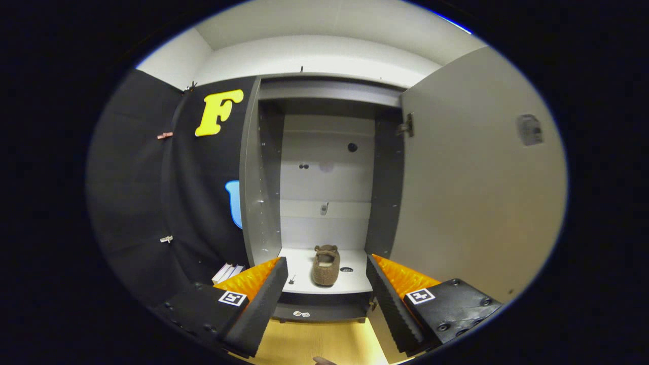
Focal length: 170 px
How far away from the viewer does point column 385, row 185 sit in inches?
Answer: Somewhere near 18.4 inches.
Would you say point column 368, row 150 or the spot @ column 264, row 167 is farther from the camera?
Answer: Point column 368, row 150, it's more distant.
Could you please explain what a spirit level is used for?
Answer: A spirit level is used to check whether a surface is perfectly horizontal or vertical.
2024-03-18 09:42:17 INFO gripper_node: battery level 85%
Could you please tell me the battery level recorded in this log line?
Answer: The recorded battery level is 85%.
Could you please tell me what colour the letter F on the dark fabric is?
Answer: Bright yellow
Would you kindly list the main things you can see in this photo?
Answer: I can see an open cabinet with a brown object inside, dark fabric with cut-out shapes on it, and two gripper fingers with printed markers.
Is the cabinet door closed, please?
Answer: No, it's open.
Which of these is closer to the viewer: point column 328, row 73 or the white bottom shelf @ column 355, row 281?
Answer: Point column 328, row 73, I think.
